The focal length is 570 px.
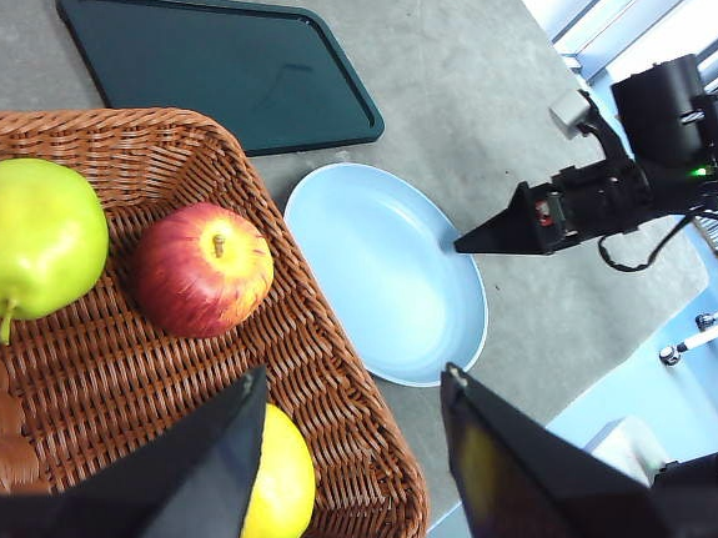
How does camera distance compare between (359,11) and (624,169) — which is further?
(359,11)

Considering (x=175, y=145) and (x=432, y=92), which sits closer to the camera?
(x=175, y=145)

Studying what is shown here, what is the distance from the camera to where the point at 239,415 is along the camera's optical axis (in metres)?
0.106

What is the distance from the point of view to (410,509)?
1.034ft

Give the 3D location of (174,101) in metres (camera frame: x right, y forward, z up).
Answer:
(-0.143, 0.439, 0.129)

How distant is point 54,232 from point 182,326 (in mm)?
79

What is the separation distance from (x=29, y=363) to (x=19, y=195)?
89mm

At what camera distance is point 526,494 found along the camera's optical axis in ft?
0.280

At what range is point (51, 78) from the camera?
1.290 ft

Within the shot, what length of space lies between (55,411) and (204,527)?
0.765 feet

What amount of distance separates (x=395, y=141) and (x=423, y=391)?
0.273 meters

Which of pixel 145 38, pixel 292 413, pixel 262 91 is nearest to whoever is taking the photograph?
pixel 292 413

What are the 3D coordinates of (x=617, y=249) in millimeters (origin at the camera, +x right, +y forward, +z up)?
(338, 747, 26)

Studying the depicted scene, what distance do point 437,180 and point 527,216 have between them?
150mm

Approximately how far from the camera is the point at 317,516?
1.101 feet

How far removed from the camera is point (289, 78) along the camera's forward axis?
1.761 ft

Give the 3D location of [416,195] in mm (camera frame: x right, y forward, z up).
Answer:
(53, 528, 69)

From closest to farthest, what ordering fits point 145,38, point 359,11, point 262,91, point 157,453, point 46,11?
1. point 157,453
2. point 46,11
3. point 145,38
4. point 262,91
5. point 359,11

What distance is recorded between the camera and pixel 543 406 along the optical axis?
517 millimetres

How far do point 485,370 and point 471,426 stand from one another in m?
0.404

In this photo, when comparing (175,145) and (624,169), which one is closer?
(175,145)

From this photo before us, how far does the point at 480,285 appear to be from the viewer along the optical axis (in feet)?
1.699

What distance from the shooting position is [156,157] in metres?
0.361
